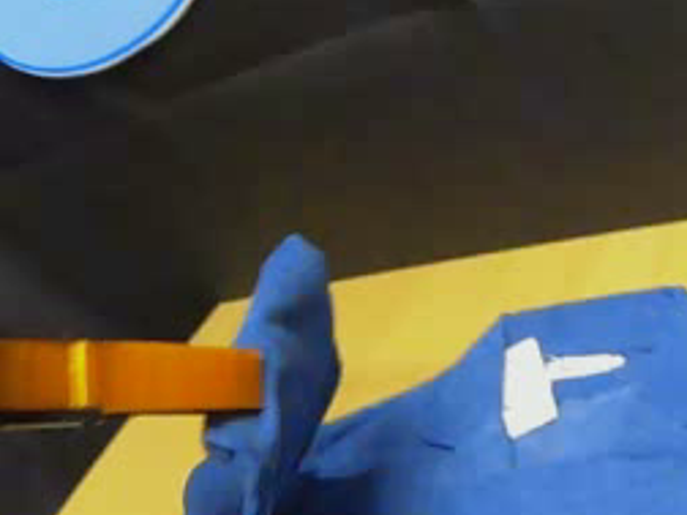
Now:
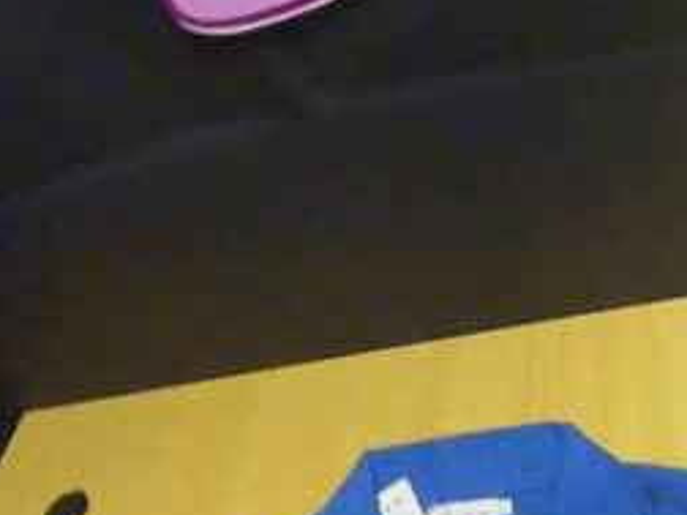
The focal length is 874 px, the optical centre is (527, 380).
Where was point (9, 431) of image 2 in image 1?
[205, 311]
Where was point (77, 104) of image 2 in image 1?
[278, 1]
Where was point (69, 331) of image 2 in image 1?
[259, 214]
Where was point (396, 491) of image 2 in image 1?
[523, 347]
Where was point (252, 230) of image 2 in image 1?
[423, 117]
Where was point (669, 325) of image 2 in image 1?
out of view
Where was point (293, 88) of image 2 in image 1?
out of view
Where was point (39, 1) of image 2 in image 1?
out of view
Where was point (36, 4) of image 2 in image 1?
out of view
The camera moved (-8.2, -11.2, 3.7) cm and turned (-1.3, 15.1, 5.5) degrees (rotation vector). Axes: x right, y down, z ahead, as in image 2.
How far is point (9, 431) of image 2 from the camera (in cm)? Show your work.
Same point in image 1: (205, 311)
Lens distortion: too large to triangulate
Estimated depth ≈ 79.6 cm
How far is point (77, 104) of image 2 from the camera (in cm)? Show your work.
Same point in image 1: (278, 1)
Lens distortion: too large to triangulate
Estimated depth ≈ 44.5 cm
